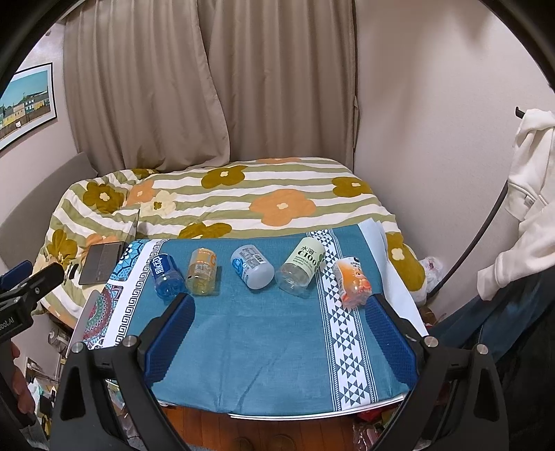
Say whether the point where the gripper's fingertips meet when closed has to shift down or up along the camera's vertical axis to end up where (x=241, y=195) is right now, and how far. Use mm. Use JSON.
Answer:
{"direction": "up", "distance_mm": 209}

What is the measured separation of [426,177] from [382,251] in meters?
0.56

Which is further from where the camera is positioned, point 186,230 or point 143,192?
point 143,192

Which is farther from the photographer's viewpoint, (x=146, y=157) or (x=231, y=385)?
(x=146, y=157)

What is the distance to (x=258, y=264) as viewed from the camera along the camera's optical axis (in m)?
0.35

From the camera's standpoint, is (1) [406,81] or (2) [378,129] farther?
(2) [378,129]

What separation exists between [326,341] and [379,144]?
1.06 m

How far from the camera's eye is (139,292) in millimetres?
363

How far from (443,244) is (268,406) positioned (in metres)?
0.78

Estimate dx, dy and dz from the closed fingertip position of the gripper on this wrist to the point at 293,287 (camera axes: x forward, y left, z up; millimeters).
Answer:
(227, -27, -57)

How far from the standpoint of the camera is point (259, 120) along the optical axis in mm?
1224

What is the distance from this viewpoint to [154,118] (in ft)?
3.50

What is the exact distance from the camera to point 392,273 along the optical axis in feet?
1.05

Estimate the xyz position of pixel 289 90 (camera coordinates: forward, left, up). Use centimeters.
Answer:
(108.5, -7.6, 87.4)

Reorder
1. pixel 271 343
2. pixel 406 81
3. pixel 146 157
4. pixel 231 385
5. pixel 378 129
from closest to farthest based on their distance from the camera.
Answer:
pixel 231 385 < pixel 271 343 < pixel 406 81 < pixel 378 129 < pixel 146 157

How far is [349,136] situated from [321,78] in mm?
423

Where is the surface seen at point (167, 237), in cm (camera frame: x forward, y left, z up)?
(77.1, 44.2, -1.7)

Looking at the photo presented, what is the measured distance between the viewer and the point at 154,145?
1.20 metres

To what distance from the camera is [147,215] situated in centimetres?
88.9

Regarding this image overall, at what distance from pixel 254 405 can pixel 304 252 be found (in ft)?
0.86

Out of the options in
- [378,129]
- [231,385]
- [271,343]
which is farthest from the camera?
[378,129]

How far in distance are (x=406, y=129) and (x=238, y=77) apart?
99.3cm

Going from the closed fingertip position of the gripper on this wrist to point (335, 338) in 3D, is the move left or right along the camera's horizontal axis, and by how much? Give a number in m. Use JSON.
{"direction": "right", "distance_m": 0.090}

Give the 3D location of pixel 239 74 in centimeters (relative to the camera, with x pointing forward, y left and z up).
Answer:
(101.7, 23.2, 96.9)

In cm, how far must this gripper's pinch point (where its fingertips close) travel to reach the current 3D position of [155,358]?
8.4

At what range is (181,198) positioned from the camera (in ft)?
3.24

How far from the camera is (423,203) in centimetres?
72.3
